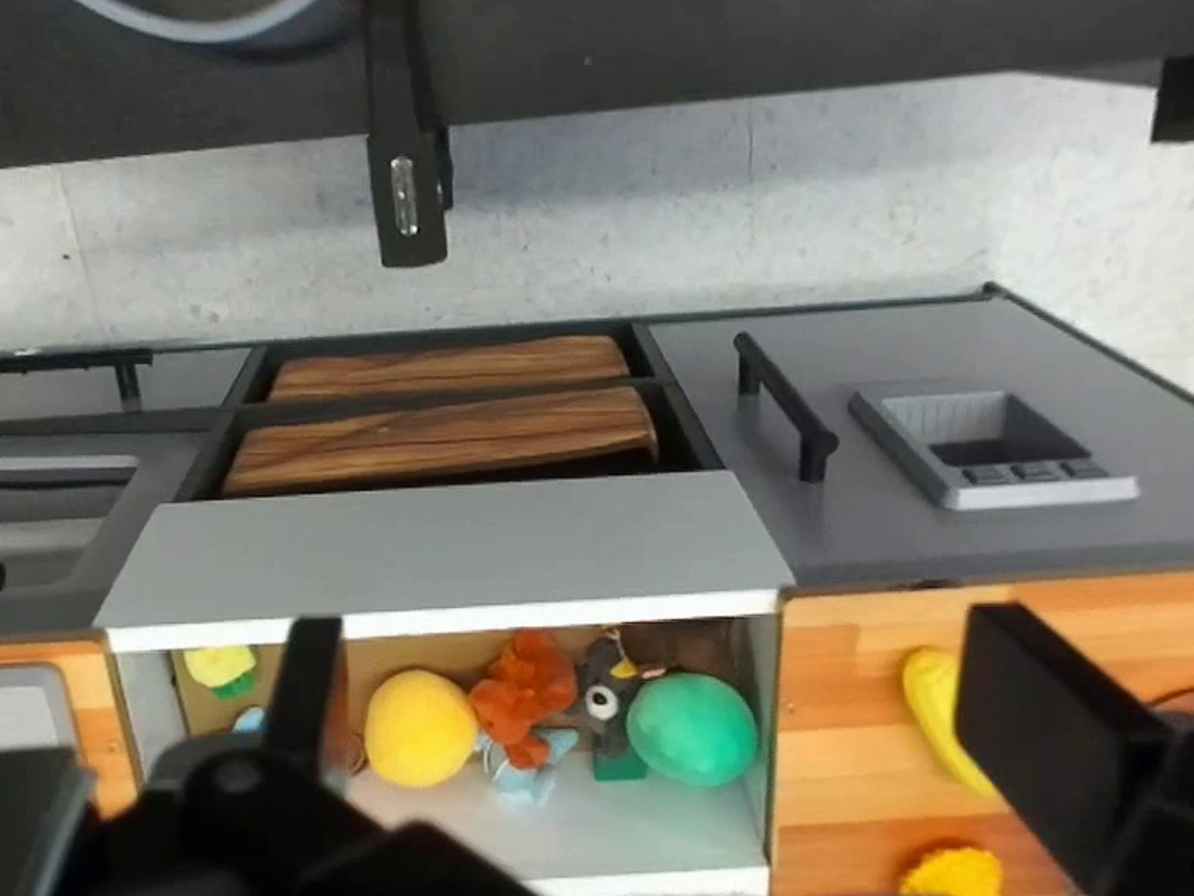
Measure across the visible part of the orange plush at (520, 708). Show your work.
Physical span: about 6.9 cm
Opposite edges: (496, 742), (562, 652)
Span in pixels = sqrt((562 - 496)^2 + (742 - 652)^2) = 112 px
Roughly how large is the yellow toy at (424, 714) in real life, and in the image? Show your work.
Physical span: about 7.1 cm
Opposite edges: (409, 786), (433, 673)
Span in pixels = sqrt((433 - 409)^2 + (786 - 673)^2) = 116 px
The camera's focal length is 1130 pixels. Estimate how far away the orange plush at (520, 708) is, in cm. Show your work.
Distance from the camera = focal length * physical span / span in pixels = 1130 * 6.9 / 112 = 69.6 cm
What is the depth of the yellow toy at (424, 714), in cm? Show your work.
Distance from the camera = focal length * physical span / span in pixels = 1130 * 7.1 / 116 = 69.2 cm
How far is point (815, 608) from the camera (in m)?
0.557
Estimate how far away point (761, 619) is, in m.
0.591
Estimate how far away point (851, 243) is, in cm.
107.3
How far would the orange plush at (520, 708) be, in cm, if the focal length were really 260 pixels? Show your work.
Distance from the camera = focal length * physical span / span in pixels = 260 * 6.9 / 112 = 16.0 cm
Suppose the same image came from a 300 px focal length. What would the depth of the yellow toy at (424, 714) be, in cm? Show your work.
Distance from the camera = focal length * physical span / span in pixels = 300 * 7.1 / 116 = 18.4 cm
